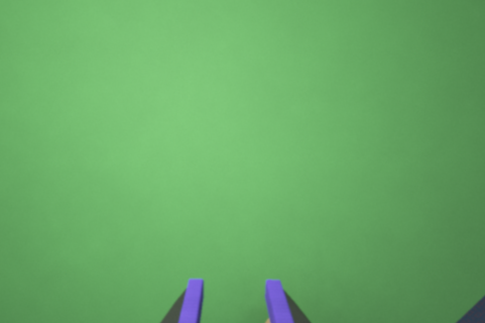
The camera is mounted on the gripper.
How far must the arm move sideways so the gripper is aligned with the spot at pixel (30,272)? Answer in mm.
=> 237 mm left
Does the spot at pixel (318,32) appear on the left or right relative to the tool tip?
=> right
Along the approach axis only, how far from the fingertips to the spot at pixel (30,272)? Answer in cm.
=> 14.7 cm
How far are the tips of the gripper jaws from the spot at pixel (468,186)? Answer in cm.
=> 31.2 cm
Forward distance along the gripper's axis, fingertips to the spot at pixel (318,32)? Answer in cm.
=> 18.7 cm
